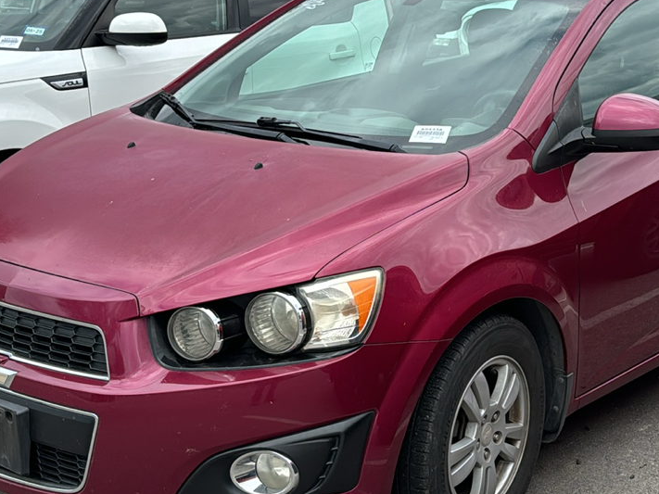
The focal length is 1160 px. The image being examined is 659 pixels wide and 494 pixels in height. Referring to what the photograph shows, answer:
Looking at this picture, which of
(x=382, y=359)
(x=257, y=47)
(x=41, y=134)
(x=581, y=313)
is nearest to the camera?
(x=382, y=359)

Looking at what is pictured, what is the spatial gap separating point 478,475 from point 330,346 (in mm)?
682

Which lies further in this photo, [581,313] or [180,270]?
[581,313]

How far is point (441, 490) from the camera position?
9.84ft

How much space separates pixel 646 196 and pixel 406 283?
113 cm

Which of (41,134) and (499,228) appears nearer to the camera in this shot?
(499,228)

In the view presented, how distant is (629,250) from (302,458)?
137 centimetres

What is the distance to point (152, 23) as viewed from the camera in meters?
5.54

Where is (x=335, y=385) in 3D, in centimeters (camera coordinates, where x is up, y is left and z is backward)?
(-33, -2, -275)

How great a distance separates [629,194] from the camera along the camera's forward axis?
3.57 metres

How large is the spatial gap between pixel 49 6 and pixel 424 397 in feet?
12.1

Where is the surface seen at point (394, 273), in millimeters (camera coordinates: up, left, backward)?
(-67, -161, -2866)

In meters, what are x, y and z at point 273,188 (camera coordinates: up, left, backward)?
(0.16, 0.15, -3.15)

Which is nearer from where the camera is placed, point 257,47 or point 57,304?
point 57,304

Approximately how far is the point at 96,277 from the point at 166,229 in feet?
0.76

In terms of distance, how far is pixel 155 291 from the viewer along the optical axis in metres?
2.83

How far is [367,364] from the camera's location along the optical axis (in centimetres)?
279

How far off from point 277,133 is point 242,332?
96cm

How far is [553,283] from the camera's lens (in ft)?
10.7

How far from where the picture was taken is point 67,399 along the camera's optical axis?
283 centimetres

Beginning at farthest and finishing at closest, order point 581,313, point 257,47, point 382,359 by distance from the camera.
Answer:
point 257,47
point 581,313
point 382,359

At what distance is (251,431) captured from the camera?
2.74 m

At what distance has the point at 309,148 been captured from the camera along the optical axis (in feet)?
11.2
